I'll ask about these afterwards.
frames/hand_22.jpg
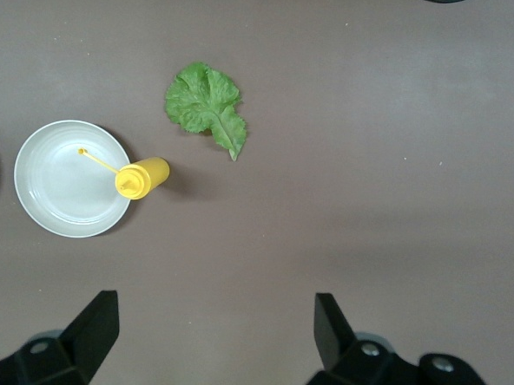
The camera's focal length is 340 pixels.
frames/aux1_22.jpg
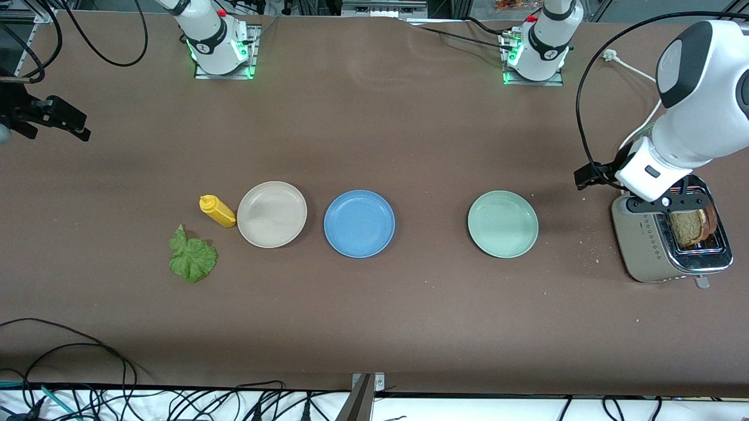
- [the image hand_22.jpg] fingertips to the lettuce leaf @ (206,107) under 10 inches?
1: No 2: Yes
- 1
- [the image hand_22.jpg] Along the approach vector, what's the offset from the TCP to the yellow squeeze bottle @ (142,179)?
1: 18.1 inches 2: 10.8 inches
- 2
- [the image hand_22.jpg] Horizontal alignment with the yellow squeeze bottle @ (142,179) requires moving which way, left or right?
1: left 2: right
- 1
